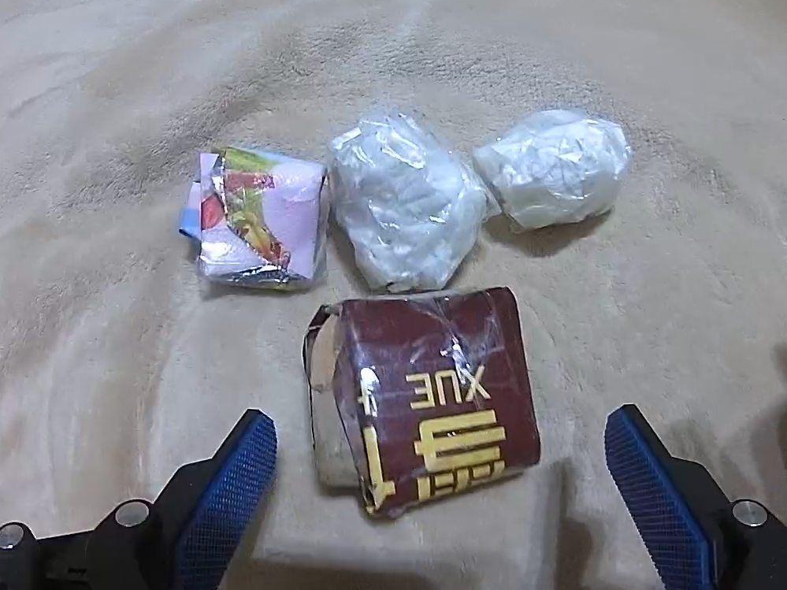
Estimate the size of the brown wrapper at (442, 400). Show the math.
Real size ≈ 5.9 cm
Edge pixels: (311, 414), (530, 391)
Size in the image = √((530 - 311)² + (414 - 391)²) = 220 px
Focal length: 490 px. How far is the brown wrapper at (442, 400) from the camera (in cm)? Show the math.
Distance = focal length × real size / size in the image = 490 × 5.9 / 220 = 13.1 cm
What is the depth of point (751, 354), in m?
0.17
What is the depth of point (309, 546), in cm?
11.8
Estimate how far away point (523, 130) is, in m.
0.18
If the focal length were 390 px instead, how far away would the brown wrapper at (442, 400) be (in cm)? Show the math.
Distance = focal length × real size / size in the image = 390 × 5.9 / 220 = 10.5 cm
